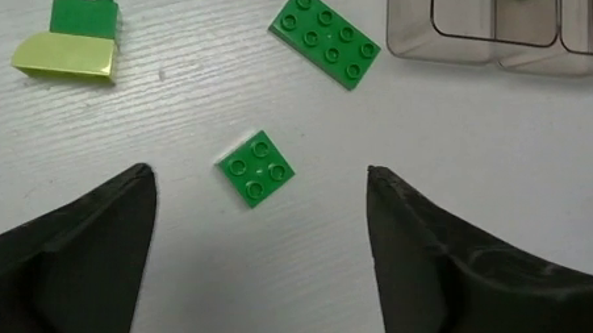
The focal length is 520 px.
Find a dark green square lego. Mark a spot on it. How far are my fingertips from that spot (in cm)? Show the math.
Where the fingertips would meet: at (259, 177), depth ≈ 14.9 cm
Dark green square lego: at (257, 170), depth ≈ 28.5 cm
Ahead = object depth - fingertip depth = 28.5 - 14.9 = 13.6 cm
Right of the fingertips ≈ -0.6 cm
Down from the fingertips ≈ 1.1 cm
Straight-line distance = √(ahead² + right² + down²) = √(13.6² + (-0.6)² + 1.1²) = 13.7 cm
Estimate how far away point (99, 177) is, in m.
0.285
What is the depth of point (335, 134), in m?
0.317
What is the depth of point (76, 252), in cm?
9.5
